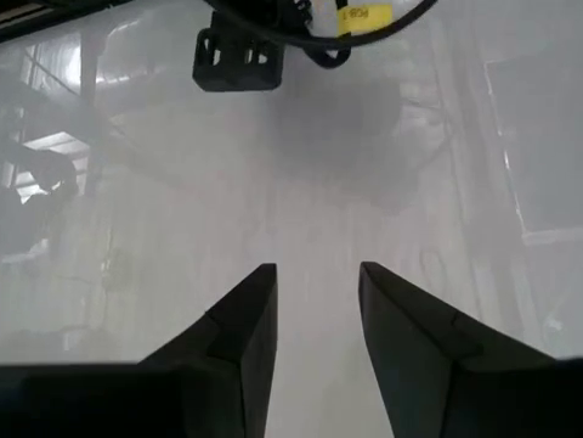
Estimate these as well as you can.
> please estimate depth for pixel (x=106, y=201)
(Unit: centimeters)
Approximately 36.3 centimeters.
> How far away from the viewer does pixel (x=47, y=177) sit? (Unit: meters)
Around 0.397 meters.
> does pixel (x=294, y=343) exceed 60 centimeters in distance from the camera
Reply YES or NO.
NO.
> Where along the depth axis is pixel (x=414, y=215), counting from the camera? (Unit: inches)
It's 10.9 inches away.
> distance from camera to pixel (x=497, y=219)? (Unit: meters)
0.259 meters.
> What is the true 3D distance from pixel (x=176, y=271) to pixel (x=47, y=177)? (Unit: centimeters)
They're about 19.5 centimeters apart.
